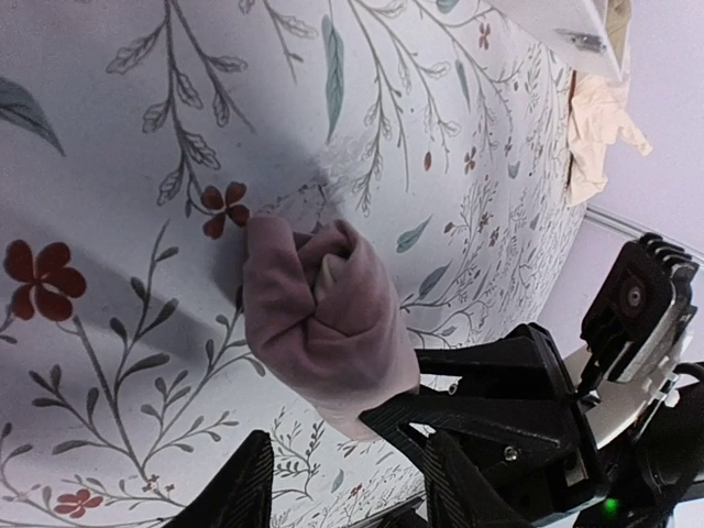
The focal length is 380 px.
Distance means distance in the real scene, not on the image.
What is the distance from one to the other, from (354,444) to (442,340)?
0.10 m

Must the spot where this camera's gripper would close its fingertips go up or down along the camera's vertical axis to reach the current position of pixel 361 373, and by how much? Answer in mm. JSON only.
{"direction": "up", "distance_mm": 22}

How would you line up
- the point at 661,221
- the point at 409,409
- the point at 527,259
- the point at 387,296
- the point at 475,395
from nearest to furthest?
1. the point at 387,296
2. the point at 409,409
3. the point at 475,395
4. the point at 527,259
5. the point at 661,221

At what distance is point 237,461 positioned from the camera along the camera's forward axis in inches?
2.93

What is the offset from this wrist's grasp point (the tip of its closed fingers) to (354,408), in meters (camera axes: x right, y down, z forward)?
(0.001, -0.006, 0.015)

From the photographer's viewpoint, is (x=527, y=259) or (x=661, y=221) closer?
(x=527, y=259)

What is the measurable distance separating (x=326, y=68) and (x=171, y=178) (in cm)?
5.0

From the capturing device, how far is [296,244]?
10.7 centimetres

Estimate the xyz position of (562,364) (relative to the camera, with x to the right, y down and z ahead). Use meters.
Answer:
(0.107, 0.053, 0.163)

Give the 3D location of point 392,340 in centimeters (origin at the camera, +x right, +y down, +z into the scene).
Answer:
(1.2, 2.2, 9.8)

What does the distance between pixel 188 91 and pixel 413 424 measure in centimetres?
12.5

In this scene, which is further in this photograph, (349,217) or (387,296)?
(349,217)

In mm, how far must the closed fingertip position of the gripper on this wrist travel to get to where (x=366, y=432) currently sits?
45

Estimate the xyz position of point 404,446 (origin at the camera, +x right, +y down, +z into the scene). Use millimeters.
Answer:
(22, 74, 135)

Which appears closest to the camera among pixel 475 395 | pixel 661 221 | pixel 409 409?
pixel 409 409

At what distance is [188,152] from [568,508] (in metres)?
0.18

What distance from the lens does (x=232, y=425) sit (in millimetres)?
122

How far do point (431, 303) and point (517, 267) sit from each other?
19.1cm

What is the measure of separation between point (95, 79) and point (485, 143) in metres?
0.18

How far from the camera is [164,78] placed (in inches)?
2.50

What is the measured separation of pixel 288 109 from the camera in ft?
0.29

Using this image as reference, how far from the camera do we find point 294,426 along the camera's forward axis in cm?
15.3

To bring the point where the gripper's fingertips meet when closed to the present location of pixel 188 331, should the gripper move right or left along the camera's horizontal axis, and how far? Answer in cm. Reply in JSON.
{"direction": "left", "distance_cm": 4.3}

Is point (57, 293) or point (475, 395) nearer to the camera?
point (57, 293)

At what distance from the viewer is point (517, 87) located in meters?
0.19

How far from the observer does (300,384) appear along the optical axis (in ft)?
0.30

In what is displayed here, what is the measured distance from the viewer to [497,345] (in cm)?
15.3
